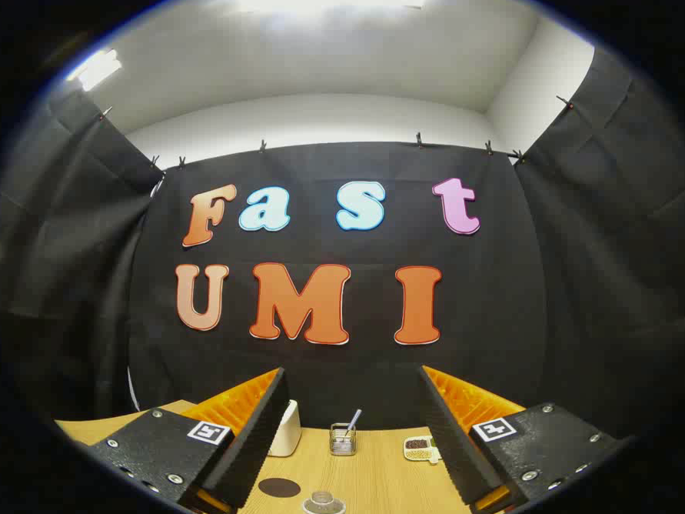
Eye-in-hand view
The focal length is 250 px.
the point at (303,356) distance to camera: 28.7in
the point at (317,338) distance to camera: 29.1in
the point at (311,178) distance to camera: 39.5in
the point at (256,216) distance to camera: 37.5in
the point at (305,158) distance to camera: 42.0in
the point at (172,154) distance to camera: 67.9in
